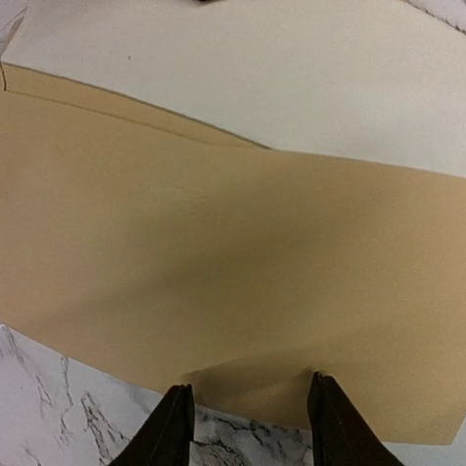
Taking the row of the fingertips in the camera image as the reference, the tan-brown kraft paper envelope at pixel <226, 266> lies above it.
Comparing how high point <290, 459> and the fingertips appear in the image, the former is lower.
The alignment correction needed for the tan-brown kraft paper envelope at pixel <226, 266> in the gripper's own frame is 6 millimetres left and 35 millimetres up.
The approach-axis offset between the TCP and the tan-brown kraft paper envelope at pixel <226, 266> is 23 millimetres.
